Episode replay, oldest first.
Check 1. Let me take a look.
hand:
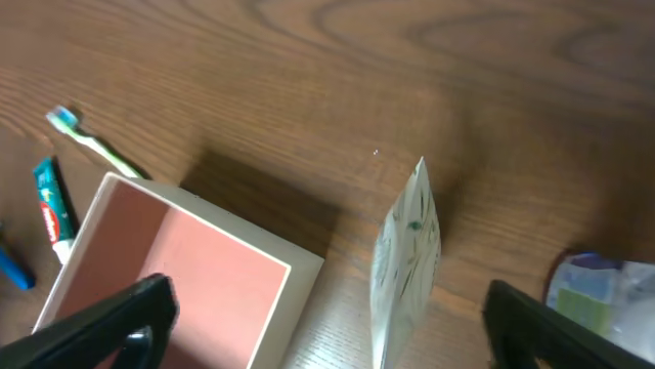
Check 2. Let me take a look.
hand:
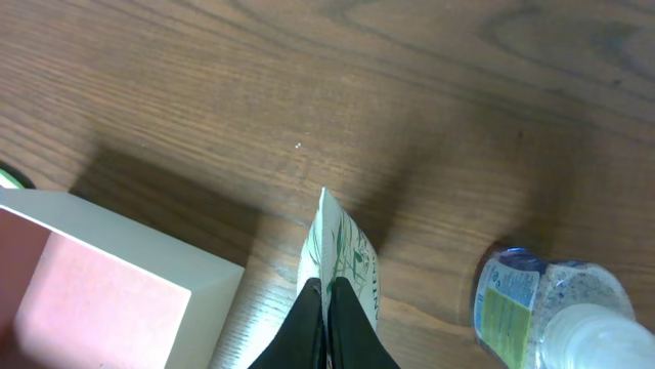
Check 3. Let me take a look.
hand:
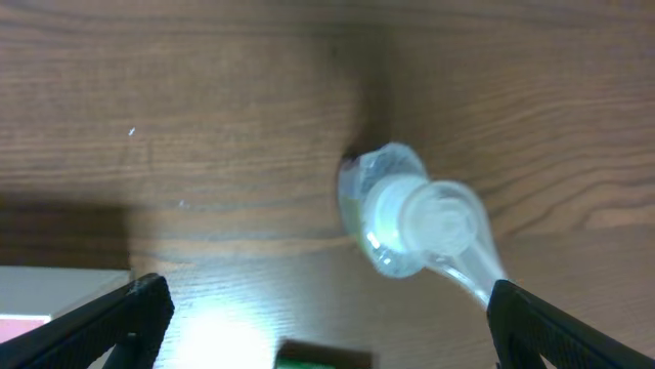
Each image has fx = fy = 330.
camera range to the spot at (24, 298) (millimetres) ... 207
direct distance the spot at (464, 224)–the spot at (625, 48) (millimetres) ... 322
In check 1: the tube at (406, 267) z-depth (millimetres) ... 118
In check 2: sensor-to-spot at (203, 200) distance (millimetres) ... 296
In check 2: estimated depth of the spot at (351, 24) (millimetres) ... 296
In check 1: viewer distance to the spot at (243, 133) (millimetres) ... 366
